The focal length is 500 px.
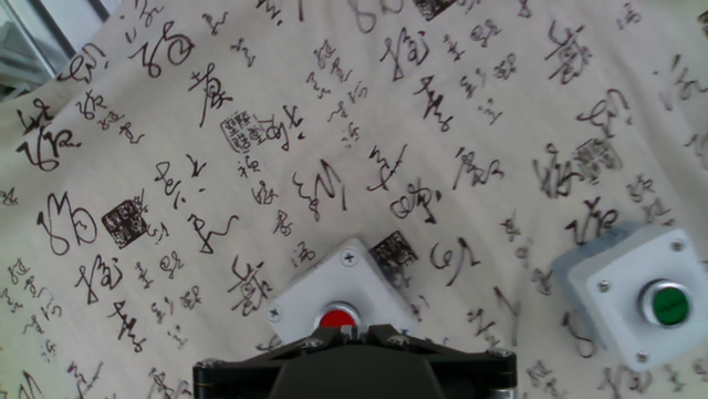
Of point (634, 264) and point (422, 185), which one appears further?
point (422, 185)

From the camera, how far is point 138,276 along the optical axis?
41.0 cm

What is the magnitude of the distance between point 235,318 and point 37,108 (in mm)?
223

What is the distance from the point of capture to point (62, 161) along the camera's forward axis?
1.300ft

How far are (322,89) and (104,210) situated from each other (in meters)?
0.20

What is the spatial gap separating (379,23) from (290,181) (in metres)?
0.14

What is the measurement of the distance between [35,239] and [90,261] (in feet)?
0.16

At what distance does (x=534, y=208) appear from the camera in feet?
1.27

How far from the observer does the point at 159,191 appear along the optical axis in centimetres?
40.5

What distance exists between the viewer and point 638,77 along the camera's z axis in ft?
1.25

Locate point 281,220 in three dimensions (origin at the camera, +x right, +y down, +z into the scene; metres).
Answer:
(-0.062, 0.010, 0.399)

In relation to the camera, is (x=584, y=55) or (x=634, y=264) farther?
(x=584, y=55)

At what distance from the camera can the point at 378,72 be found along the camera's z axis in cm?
38.8

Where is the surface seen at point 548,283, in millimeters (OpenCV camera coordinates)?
(148, 60, 392)

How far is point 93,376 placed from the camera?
0.41 m

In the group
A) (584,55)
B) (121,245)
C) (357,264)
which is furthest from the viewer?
(121,245)

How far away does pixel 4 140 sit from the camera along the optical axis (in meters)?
0.38

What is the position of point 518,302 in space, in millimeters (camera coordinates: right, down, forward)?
(125, 74, 393)

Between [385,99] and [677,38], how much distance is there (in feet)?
0.74

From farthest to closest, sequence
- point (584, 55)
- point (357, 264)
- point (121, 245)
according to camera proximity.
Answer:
point (121, 245) > point (584, 55) > point (357, 264)

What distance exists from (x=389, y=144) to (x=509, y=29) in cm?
12.5

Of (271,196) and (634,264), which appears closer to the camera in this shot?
(634,264)

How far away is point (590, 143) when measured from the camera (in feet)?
1.26
